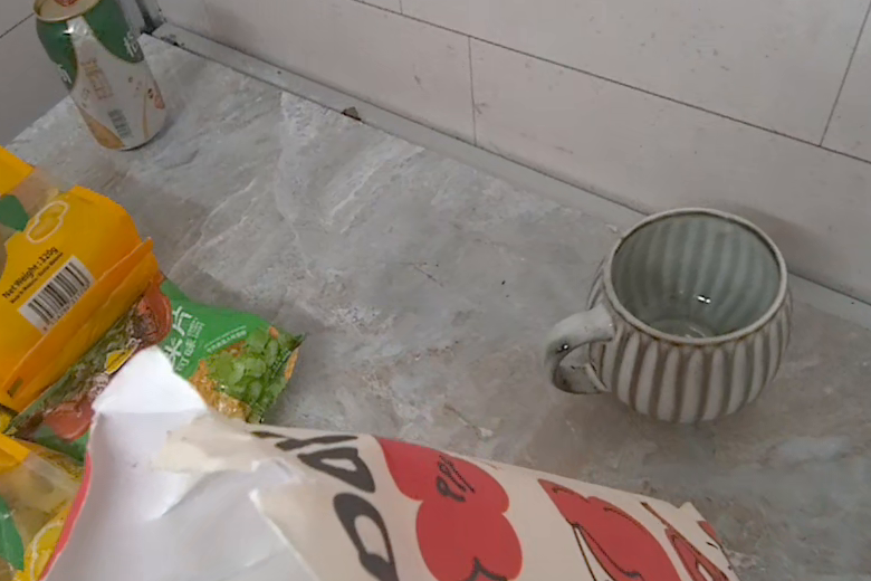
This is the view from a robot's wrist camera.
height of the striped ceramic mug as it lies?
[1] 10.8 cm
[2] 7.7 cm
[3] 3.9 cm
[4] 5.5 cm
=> [2]
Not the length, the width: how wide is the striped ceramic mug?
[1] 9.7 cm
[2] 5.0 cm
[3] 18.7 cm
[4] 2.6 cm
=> [1]
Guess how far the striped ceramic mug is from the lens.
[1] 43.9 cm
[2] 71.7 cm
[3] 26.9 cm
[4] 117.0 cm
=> [1]
